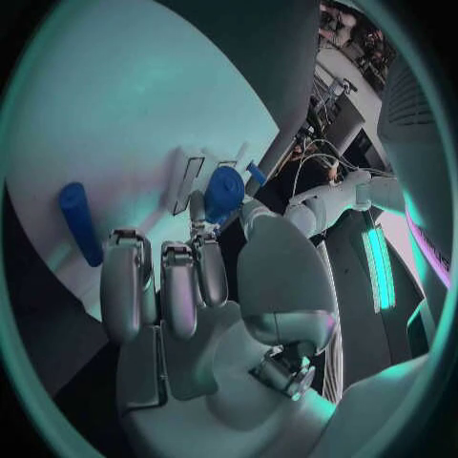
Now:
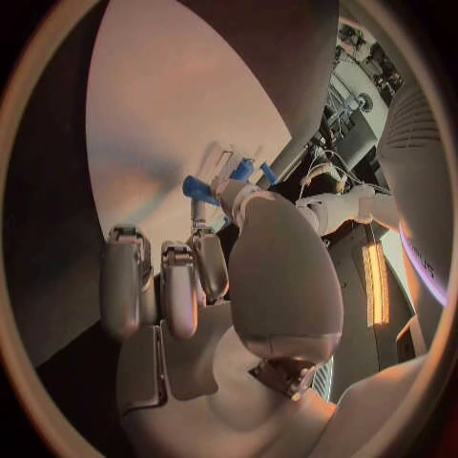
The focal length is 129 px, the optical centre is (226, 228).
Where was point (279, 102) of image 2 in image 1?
[260, 88]
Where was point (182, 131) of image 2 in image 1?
[126, 144]
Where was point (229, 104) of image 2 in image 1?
[190, 94]
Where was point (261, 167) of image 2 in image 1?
[248, 168]
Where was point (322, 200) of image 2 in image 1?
[318, 194]
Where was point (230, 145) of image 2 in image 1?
[201, 149]
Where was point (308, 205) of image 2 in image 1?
[303, 202]
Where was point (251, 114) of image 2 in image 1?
[225, 104]
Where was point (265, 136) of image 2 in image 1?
[248, 132]
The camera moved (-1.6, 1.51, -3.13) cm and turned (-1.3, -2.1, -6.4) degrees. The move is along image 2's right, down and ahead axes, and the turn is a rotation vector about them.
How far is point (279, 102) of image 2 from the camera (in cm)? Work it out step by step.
Same point in image 1: (260, 88)
Lens distortion: too large to triangulate
Depth ≈ 13.6 cm
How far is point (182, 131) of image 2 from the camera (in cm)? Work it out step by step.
Same point in image 1: (126, 144)
Lens distortion: too large to triangulate
Depth ≈ 8.6 cm
